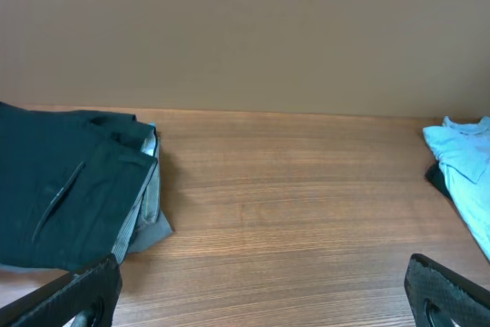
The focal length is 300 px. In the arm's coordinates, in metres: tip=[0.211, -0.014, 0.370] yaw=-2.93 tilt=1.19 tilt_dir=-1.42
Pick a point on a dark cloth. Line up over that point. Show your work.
Dark cloth: pixel (63, 168)
Where the gripper would land: below the image
Offset right in the image ≈ -0.250 m
Offset up in the image ≈ 0.231 m
Image right, in the arm's axes = (cos(yaw), sin(yaw)) = (cos(-2.93), sin(-2.93)) = (-0.978, -0.210)
Image up, in the arm's axes = (-sin(yaw), cos(yaw)) = (0.210, -0.978)
Move = offset right × image right + offset up × image up = -0.250 × (-0.978, -0.210) + 0.231 × (0.210, -0.978) = (0.293, -0.173) m
Goal = tip + move = (0.211, -0.014) + (0.293, -0.173) = (0.504, -0.187) m
Distance to move = √(0.293² + (-0.173)²) = 0.340 m
Lined up before moving (within 0.02 m)? 0.340 ≥ 0.02, so no
